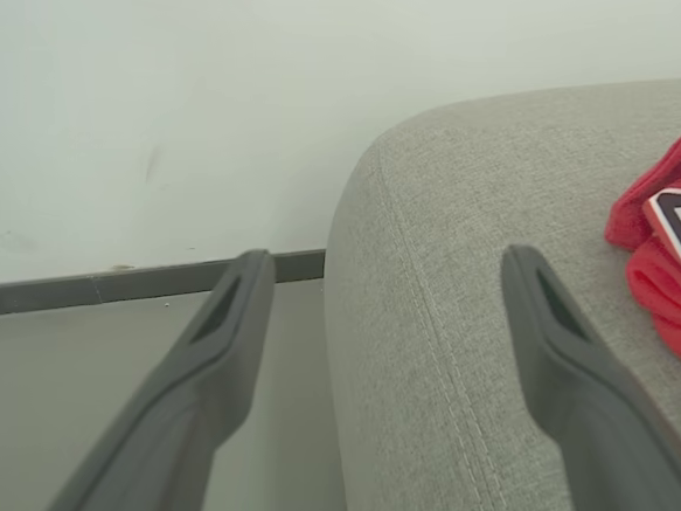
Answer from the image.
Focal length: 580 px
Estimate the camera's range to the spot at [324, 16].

618 millimeters

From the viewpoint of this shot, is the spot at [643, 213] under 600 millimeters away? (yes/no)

yes

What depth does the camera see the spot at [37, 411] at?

668 millimeters

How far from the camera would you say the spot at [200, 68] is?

638 millimeters

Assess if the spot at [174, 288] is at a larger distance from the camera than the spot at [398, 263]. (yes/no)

yes

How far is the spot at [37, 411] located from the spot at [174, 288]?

230 millimeters

